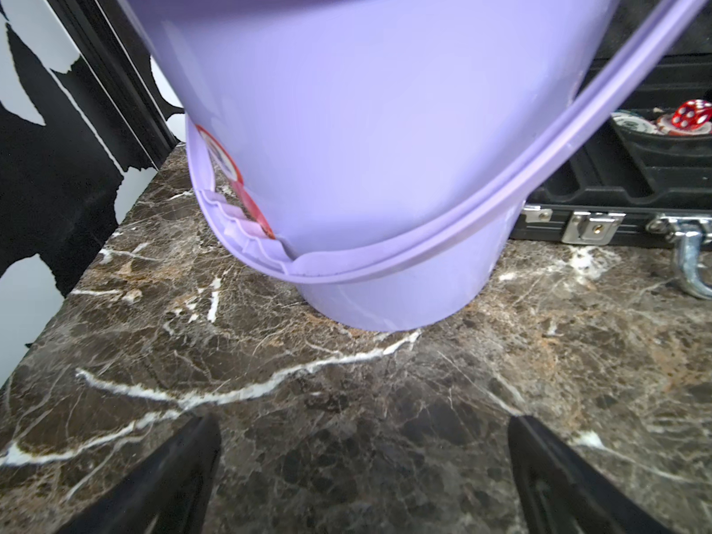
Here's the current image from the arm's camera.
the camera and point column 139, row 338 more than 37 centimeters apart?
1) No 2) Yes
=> 1
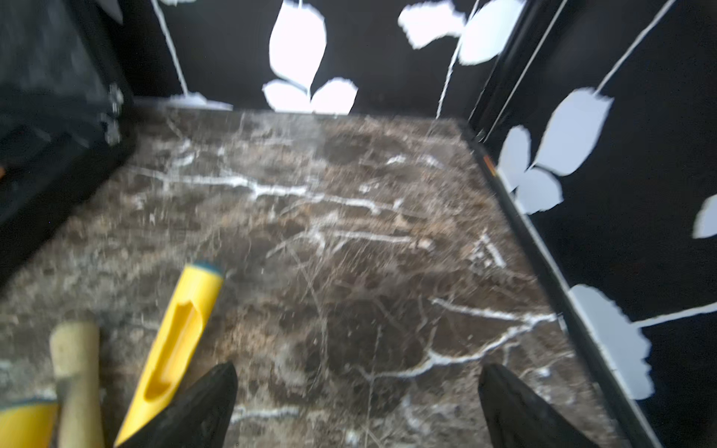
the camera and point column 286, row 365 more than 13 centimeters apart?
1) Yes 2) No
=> 1
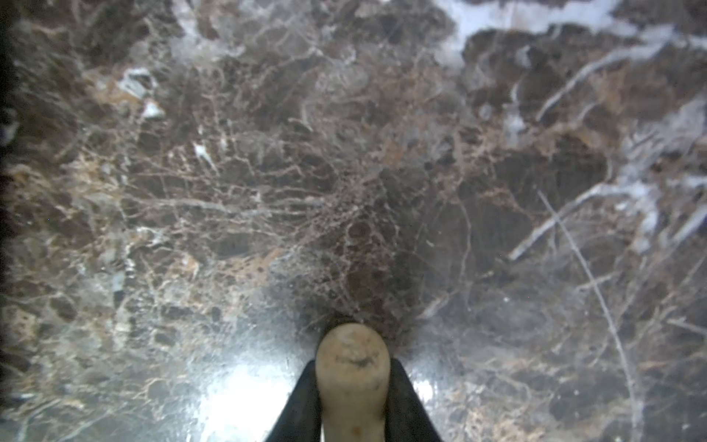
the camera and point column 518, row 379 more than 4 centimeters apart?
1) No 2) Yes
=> 2
